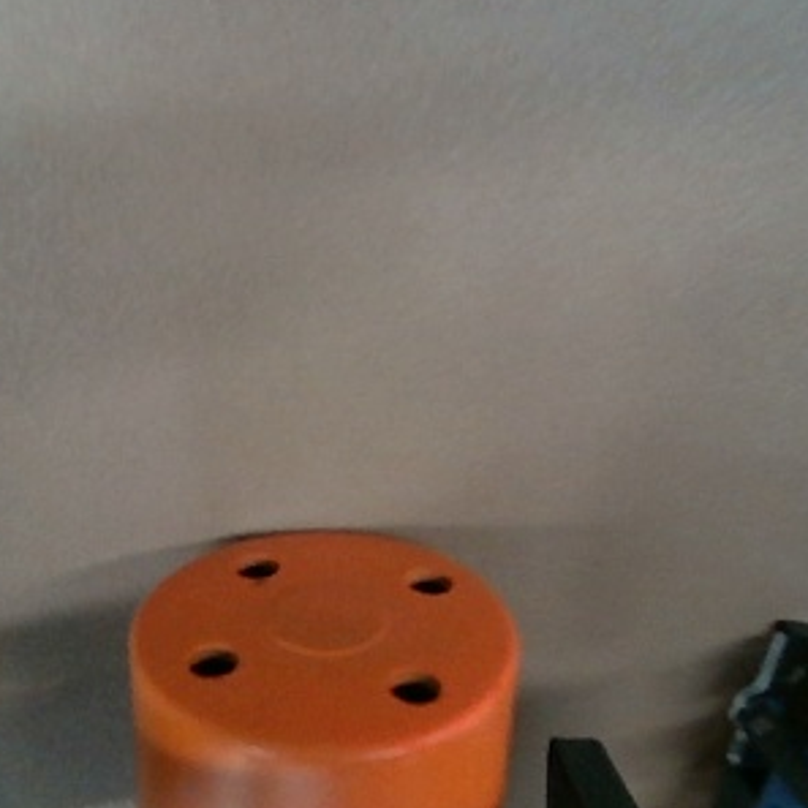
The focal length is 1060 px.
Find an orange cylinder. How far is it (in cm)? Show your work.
Location: (325, 730)
Endpoints: (137, 771), (507, 771)
Apparent size = 507 - 137 = 370 px
True size ≈ 4.2 cm
Distance = focal length * true size / apparent size = 1060 * 4.2 / 370 = 12.0 cm
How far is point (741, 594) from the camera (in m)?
0.154
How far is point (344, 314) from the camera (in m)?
0.134
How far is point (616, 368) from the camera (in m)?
0.139
